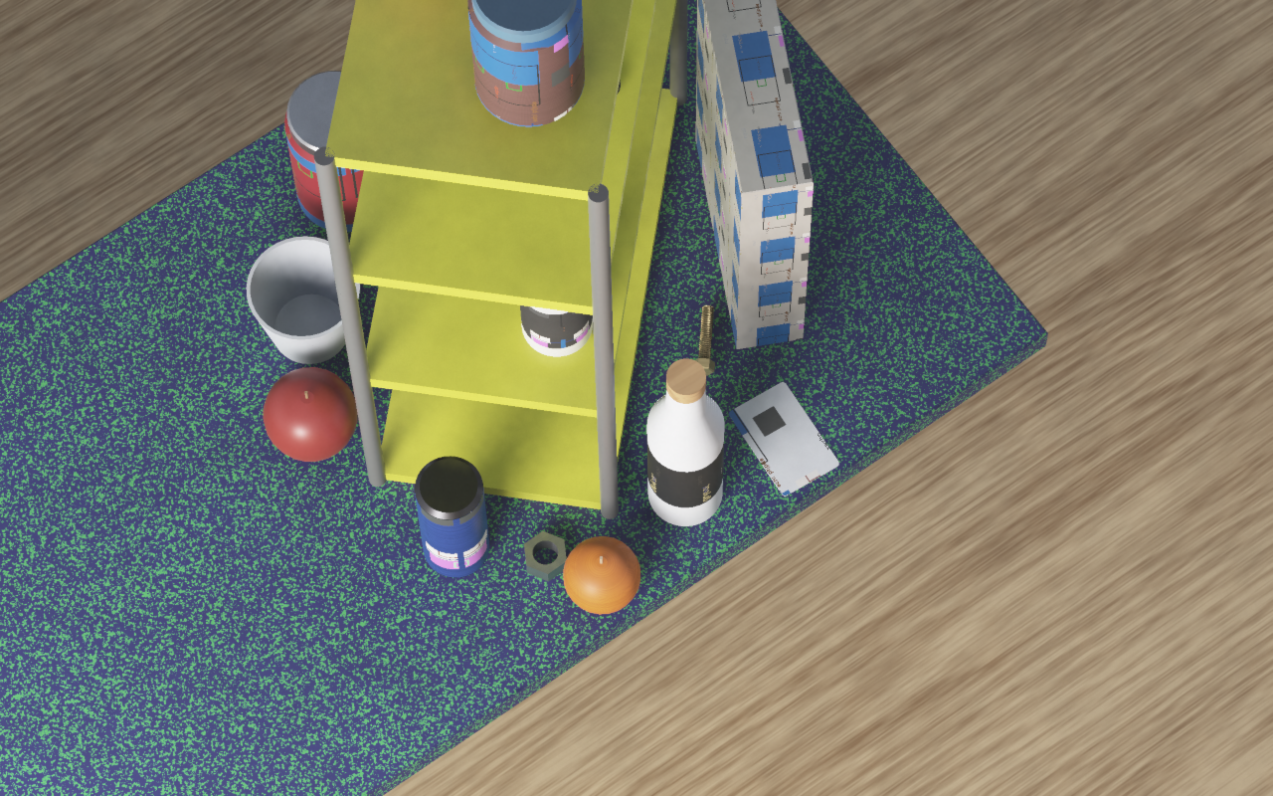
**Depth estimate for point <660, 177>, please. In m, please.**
The depth is 3.58m.

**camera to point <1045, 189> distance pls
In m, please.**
I'd say 4.38m.

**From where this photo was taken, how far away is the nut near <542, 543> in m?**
The depth is 3.46m.

